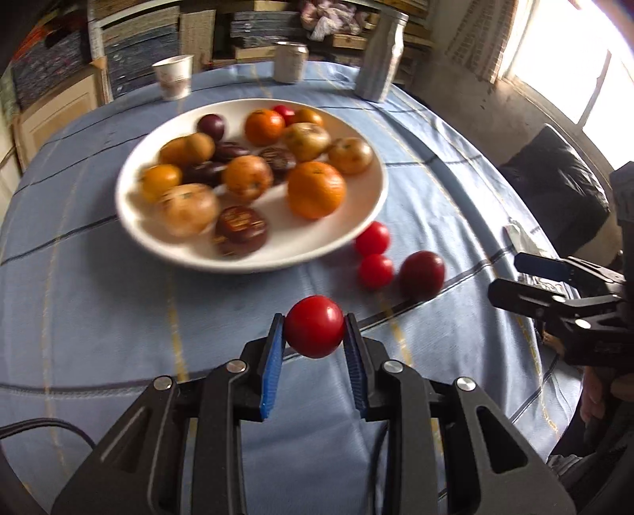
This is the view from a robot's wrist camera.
Out of the metal can and the dark red plum, the one further from the camera is the metal can.
The estimated width of the red tomato is 2.8 cm.
The dark red plum at column 421, row 273 lies at a distance from the paper cup at column 173, row 75 of about 48.1 cm.
distance from the red tomato at column 314, row 325 to the white plate at column 369, row 205 is roughly 12.0 cm
